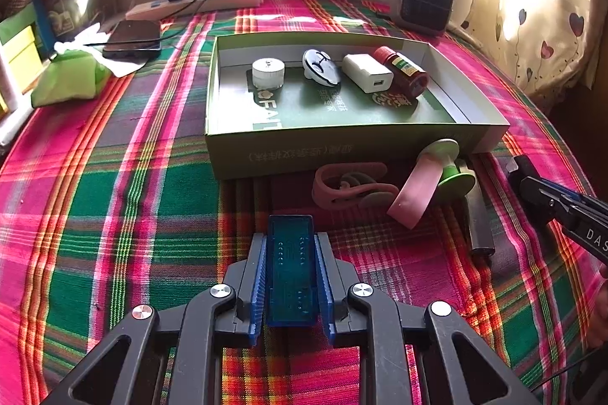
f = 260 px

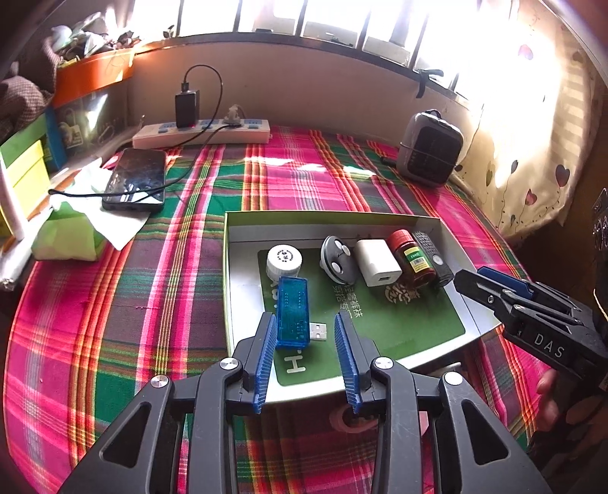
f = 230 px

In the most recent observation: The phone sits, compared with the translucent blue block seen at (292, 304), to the left in the photo.
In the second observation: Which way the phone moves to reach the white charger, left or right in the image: right.
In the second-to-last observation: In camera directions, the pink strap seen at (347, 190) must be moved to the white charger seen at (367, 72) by 1 inch to the right, 4 inches up and 3 inches forward.
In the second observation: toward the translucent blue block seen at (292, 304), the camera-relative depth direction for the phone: closer
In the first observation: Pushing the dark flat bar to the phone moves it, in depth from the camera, farther
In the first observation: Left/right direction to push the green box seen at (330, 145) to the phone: left.
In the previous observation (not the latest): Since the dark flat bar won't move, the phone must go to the right in the image to meet it.
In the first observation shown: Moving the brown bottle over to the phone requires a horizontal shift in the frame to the left.
